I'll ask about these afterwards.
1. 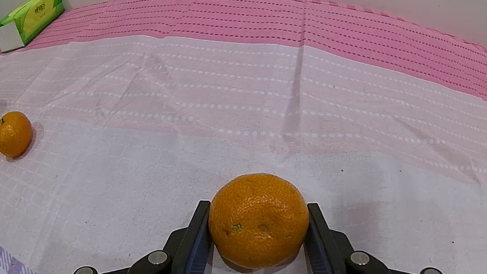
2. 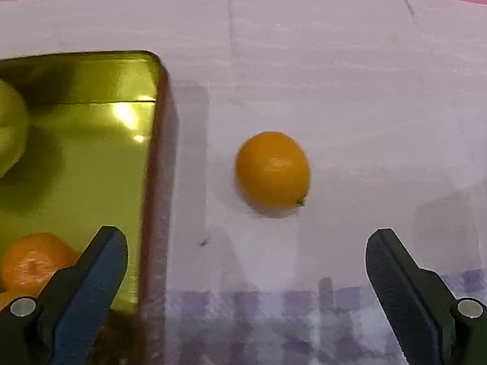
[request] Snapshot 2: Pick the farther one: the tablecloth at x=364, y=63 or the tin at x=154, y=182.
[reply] The tablecloth is the farther one.
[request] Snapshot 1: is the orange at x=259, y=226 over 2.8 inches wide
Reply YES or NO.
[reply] NO
